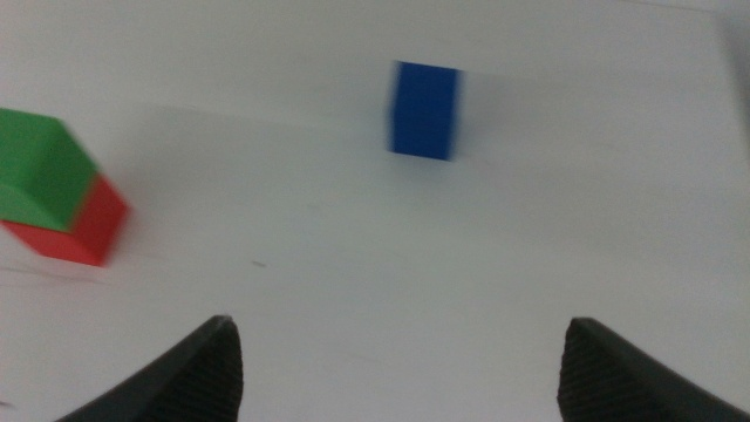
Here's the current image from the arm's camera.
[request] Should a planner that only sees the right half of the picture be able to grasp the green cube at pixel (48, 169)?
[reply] no
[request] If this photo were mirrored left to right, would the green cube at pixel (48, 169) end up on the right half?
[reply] yes
